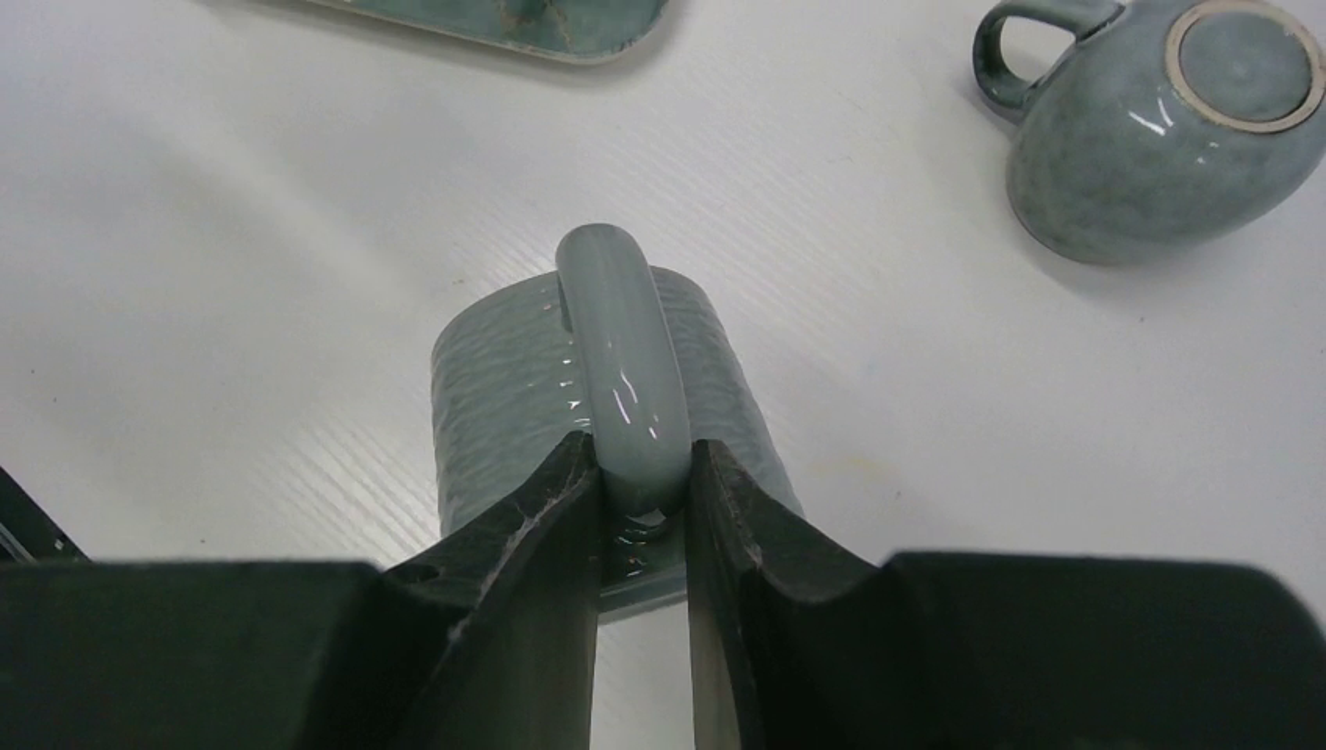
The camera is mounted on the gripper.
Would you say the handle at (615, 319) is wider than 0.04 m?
Nope.
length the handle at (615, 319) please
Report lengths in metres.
0.061 m.
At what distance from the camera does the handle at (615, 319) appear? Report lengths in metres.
0.129 m.
